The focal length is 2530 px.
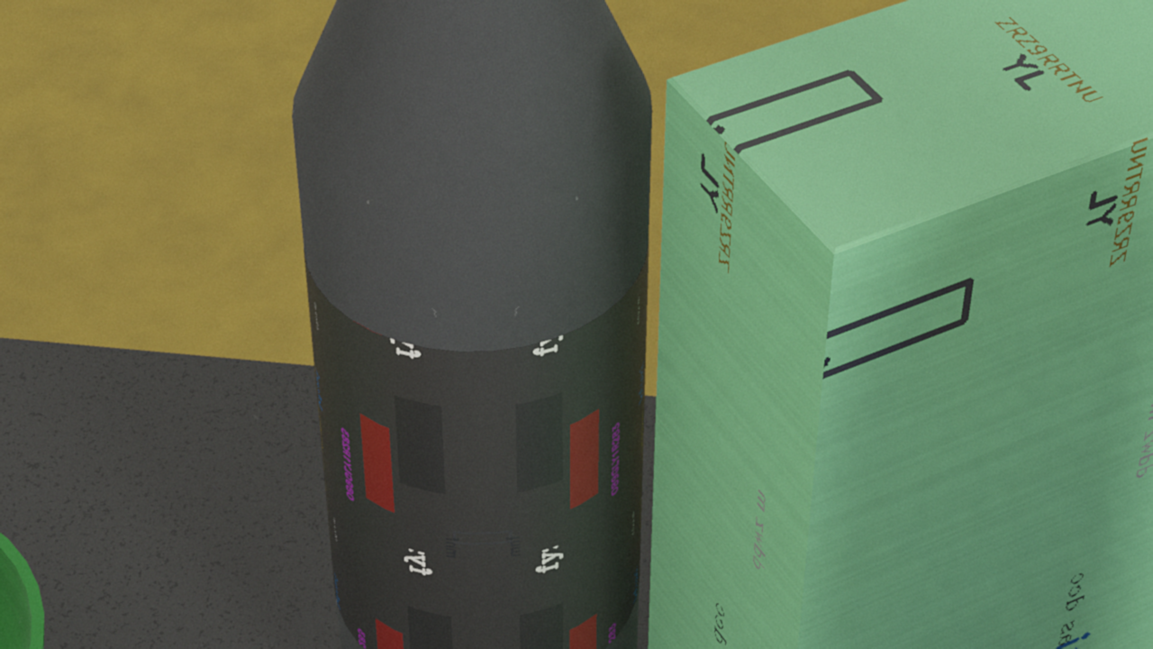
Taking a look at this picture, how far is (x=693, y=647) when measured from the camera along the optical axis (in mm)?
579

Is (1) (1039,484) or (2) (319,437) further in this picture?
(2) (319,437)

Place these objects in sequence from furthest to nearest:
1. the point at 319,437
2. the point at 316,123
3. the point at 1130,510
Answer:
the point at 319,437 > the point at 1130,510 > the point at 316,123

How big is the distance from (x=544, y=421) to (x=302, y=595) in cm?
15.7

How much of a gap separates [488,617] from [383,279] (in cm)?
10.1

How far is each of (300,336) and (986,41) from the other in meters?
1.657

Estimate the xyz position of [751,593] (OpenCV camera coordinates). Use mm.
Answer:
(37, 57, 538)

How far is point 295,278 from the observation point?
2183 mm

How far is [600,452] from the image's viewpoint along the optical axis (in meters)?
0.566

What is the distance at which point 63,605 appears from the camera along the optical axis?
2.219 ft

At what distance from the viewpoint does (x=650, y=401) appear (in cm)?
73.6

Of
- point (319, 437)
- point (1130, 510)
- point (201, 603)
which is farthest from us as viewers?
point (319, 437)

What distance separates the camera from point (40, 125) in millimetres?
2344

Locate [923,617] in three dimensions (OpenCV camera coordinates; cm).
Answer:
(7.4, 6.3, 54.2)

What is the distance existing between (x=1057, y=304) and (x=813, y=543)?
2.66 inches

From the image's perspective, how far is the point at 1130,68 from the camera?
49.5 centimetres

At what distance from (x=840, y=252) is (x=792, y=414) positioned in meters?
0.048

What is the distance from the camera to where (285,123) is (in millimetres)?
2347

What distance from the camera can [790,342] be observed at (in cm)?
48.1

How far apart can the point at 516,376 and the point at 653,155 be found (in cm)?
178.7

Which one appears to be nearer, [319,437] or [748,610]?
[748,610]

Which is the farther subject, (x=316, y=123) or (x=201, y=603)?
(x=201, y=603)

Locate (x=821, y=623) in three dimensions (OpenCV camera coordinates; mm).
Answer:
(51, 62, 524)
